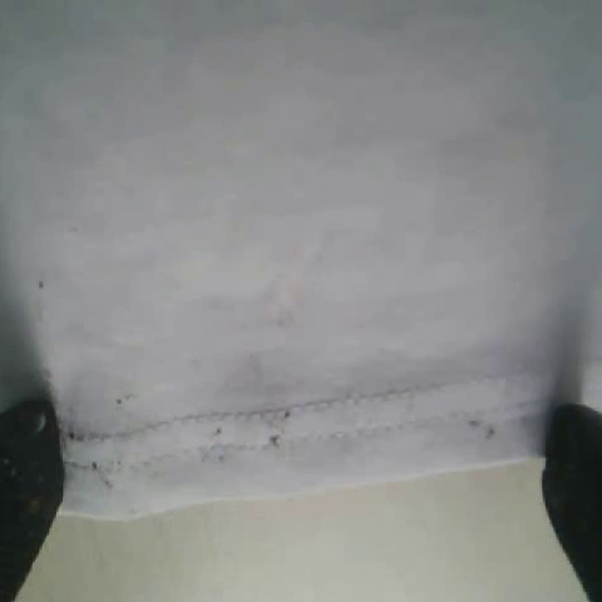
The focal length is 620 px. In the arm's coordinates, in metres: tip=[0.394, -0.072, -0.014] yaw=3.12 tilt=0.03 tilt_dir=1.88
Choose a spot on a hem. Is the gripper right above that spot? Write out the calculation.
Hem: at (306, 422)
Where the gripper would land: (300, 442)
Gap right in the image ≈ 0.001 m
Gap up in the image ≈ 0.004 m
Image right, in the arm's axes = (cos(yaw), sin(yaw)) = (cos(3.12), sin(3.12)) = (-1.000, 0.022)
Image up, in the arm's axes = (-sin(yaw), cos(yaw)) = (-0.022, -1.000)
Move = gap right × image right + gap up × image up = 0.001 × (-1.000, 0.022) + 0.004 × (-0.022, -1.000) = (-0.001, -0.004) m
Goal = tip + move = (0.394, -0.072) + (-0.001, -0.004) = (0.393, -0.076) m
Length of the move = √((-0.001)² + (-0.004)²) = 0.004 m
Lined up (within 0.02 m)? 0.004 < 0.02, so yes
